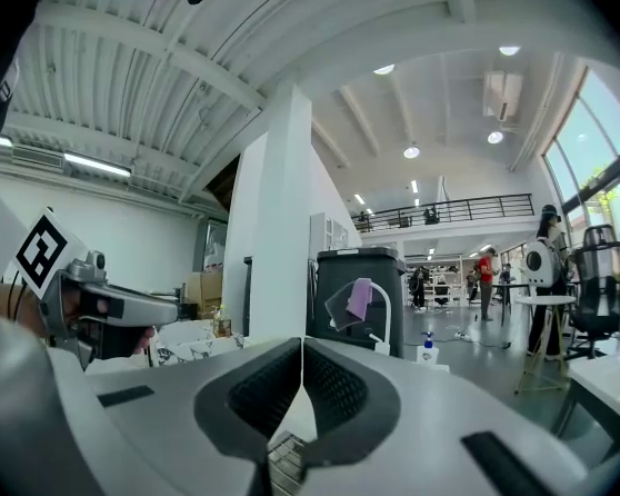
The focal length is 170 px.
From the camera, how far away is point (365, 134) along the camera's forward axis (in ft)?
15.682

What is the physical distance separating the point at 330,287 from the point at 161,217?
4.009m

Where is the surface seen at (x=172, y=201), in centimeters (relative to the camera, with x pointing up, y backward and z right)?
(107.1, -305.4, -303.7)

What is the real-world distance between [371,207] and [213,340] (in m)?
6.610

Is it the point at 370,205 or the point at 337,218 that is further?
the point at 370,205

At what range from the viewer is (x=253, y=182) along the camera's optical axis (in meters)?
1.851

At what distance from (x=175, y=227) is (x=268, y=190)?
11.775 feet

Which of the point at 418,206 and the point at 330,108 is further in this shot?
the point at 418,206

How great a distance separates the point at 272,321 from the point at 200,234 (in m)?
2.307

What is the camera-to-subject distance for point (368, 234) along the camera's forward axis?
5909mm

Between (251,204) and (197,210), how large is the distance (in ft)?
8.146

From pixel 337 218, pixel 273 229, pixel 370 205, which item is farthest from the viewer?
pixel 370 205

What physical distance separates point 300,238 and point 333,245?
1.782 m

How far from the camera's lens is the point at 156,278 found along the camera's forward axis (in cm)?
268.3

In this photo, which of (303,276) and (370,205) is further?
(370,205)

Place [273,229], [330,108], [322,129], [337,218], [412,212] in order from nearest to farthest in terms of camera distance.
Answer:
[273,229] < [337,218] < [330,108] < [322,129] < [412,212]

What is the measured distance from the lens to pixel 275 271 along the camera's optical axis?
0.813 metres

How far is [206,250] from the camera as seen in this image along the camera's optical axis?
2.181 m

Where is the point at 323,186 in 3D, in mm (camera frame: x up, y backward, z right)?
(1216, -3212, 275)

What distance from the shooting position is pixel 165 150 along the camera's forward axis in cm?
188.1

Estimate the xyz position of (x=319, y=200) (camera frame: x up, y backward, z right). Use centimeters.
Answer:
(85.7, -299.1, 17.2)

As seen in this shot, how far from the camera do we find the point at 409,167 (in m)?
5.043

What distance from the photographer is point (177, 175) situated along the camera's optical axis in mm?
2506
